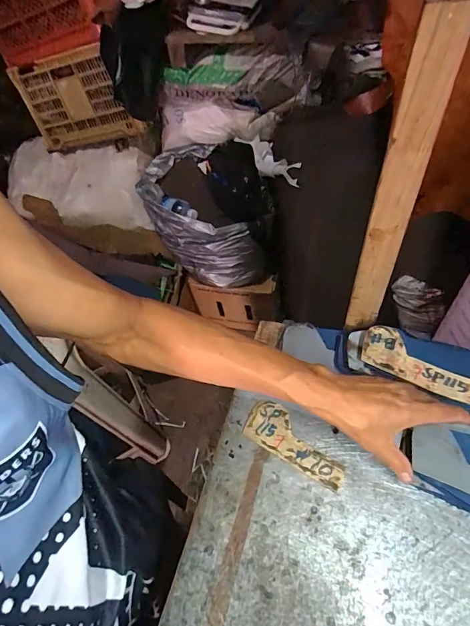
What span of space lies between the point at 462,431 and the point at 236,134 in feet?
3.964

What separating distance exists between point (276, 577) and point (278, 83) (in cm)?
132.1

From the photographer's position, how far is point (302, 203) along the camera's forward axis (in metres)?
1.275

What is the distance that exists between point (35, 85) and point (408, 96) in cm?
160.6

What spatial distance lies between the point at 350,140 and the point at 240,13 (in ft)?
1.672

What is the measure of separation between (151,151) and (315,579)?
59.89 inches

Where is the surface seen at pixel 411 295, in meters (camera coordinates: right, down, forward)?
(0.641, -0.062, 1.386)

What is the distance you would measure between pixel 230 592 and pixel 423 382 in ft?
1.049

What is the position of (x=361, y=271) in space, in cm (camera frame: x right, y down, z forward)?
(15.4, -5.0, 46.4)

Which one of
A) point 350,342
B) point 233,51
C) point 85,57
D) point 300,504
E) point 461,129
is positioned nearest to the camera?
point 300,504

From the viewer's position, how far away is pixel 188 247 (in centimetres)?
133.3

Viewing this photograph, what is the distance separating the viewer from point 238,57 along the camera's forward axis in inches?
47.22

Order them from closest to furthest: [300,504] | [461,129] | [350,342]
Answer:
[300,504] < [350,342] < [461,129]

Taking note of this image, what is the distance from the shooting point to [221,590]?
39.0 cm

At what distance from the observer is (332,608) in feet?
1.234

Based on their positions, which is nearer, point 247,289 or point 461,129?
point 461,129

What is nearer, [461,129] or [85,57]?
[461,129]

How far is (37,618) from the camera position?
0.277 m

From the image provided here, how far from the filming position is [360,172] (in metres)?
1.205

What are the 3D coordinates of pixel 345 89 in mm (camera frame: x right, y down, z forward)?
(412, -833, 1425)

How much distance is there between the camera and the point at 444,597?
375 millimetres

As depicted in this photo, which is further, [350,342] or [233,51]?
[233,51]

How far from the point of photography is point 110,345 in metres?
0.389
